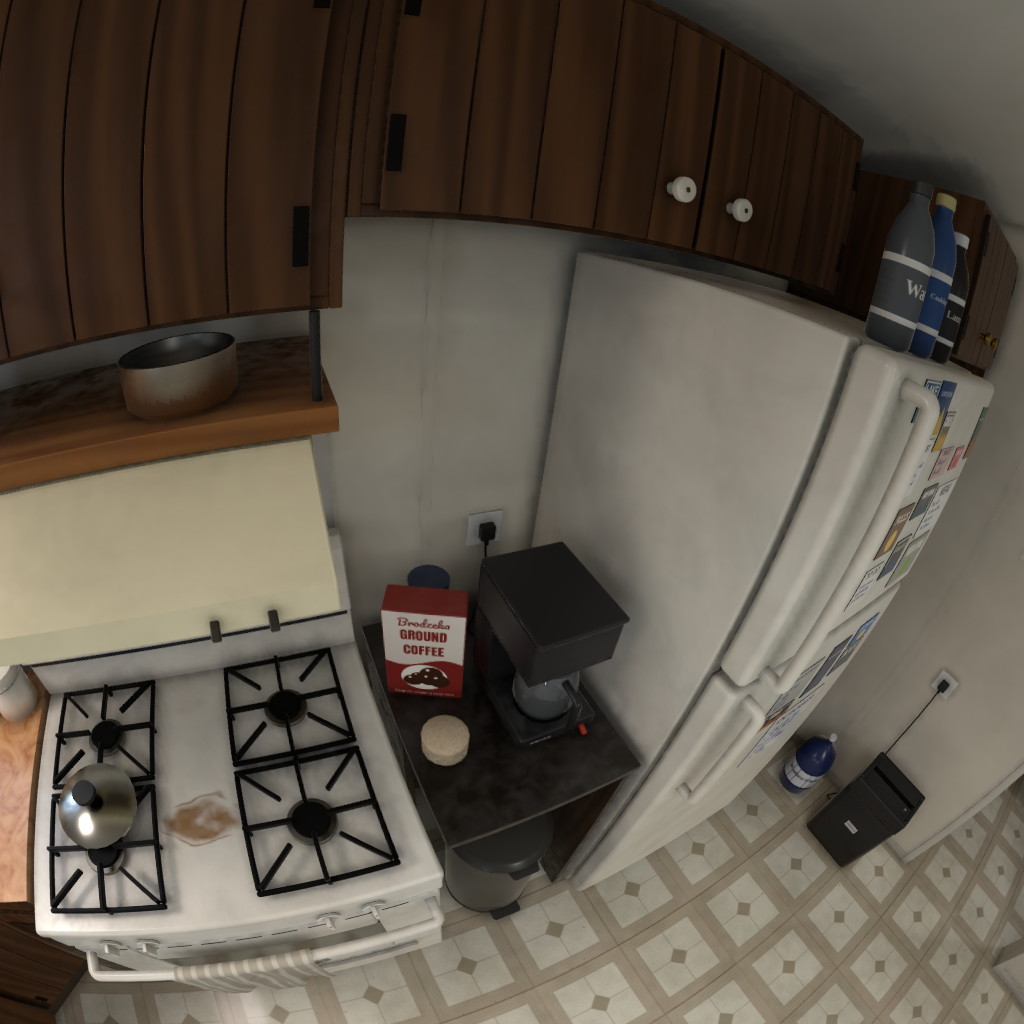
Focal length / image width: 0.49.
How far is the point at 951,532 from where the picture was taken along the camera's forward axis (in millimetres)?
1214

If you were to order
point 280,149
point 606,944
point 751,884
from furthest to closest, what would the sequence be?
point 751,884 → point 606,944 → point 280,149

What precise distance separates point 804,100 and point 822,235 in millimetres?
248

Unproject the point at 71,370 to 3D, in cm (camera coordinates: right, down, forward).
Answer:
(-70.0, -22.5, 56.1)

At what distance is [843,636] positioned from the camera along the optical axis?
0.864m

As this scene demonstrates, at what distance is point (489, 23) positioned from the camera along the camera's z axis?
33.4cm

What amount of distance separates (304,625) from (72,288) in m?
0.785

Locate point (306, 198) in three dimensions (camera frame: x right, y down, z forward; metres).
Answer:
(-0.191, -0.291, 0.377)

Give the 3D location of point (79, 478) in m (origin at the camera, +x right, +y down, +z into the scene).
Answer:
(-0.447, -0.035, 0.385)

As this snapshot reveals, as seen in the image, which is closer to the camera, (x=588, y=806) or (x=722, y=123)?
(x=722, y=123)

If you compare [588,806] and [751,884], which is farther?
[751,884]

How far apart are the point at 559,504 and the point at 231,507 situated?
71.6 centimetres

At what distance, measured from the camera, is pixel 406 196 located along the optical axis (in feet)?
1.369

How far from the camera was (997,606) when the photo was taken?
1.062m

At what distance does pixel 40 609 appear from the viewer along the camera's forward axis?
1.087 feet

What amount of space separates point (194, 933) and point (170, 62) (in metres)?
1.118

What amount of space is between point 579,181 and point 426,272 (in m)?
0.364

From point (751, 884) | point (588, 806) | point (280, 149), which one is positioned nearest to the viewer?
point (280, 149)

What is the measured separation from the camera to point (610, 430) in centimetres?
85.5

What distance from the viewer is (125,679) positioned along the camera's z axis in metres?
0.809

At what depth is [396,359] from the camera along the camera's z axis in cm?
83.2

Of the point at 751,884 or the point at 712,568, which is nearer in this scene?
the point at 712,568

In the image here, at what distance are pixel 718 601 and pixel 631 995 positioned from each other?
4.596ft
